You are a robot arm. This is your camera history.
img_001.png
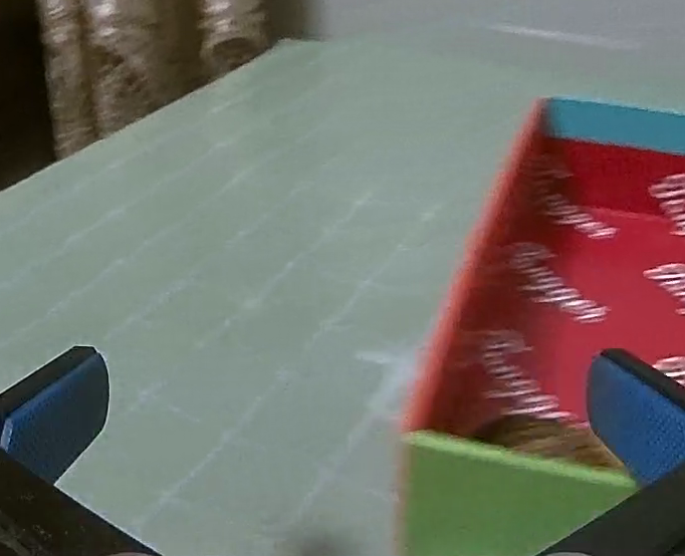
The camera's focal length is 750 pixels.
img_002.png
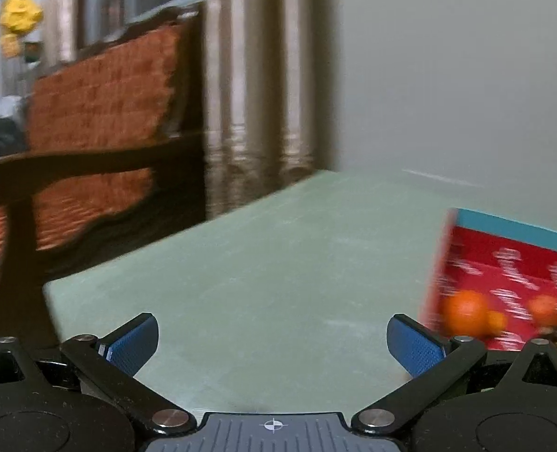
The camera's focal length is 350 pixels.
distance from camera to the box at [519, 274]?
Roughly 31.7 centimeters.
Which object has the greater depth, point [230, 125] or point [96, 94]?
Point [96, 94] is the farther one.
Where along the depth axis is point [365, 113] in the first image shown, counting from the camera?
Somewhere near 50.3 centimeters.
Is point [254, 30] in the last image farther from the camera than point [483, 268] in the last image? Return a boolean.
True
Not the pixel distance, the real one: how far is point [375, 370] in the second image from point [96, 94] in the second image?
I'd say 117.3 centimeters.
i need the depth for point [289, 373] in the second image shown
Around 21.8 centimeters.
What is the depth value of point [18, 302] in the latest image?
Its depth is about 50.4 centimeters.
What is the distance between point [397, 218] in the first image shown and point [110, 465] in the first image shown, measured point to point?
Straight line: 19.6 centimeters.
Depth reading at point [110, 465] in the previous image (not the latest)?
Looks like 23.7 centimeters.
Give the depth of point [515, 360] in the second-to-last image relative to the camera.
Roughly 27.6 centimeters.
